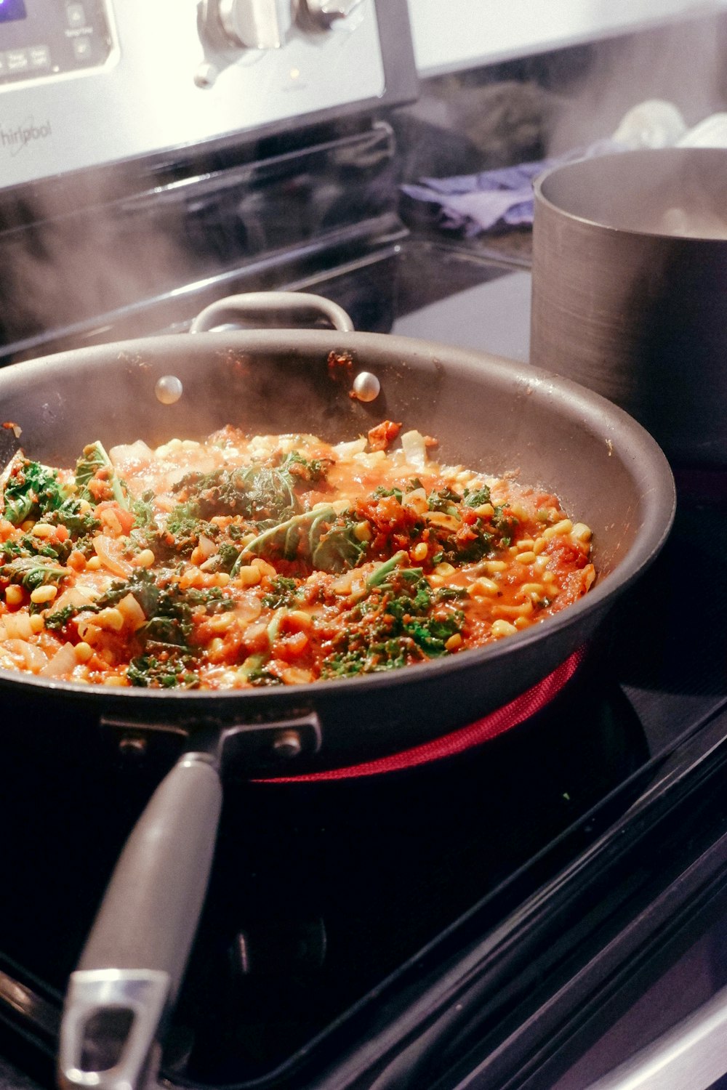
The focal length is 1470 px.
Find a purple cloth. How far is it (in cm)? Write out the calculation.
Position in the image: (493, 193)
Edge pixels: (414, 200), (624, 150)
Span in pixels = sqrt((624 - 414)^2 + (200 - 150)^2) = 216 px
Actual span: about 15.7 cm
Distance = focal length * actual span / span in pixels = 1470 * 15.7 / 216 = 106.8 cm
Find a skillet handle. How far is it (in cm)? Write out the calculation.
Position in the image: (270, 311)
Edge pixels: (194, 320), (344, 311)
Span in pixels = sqrt((344 - 194)^2 + (320 - 311)^2) = 150 px
Actual span: about 8.4 cm
Distance = focal length * actual span / span in pixels = 1470 * 8.4 / 150 = 82.3 cm
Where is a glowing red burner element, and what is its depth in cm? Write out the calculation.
Position in the image: (456, 737)
Edge pixels: (270, 782), (583, 656)
Span in pixels = sqrt((583 - 270)^2 + (782 - 656)^2) = 337 px
Actual span: about 13.9 cm
Distance = focal length * actual span / span in pixels = 1470 * 13.9 / 337 = 60.6 cm
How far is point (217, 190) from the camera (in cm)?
90.8
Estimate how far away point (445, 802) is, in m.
0.596
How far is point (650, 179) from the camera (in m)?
0.830
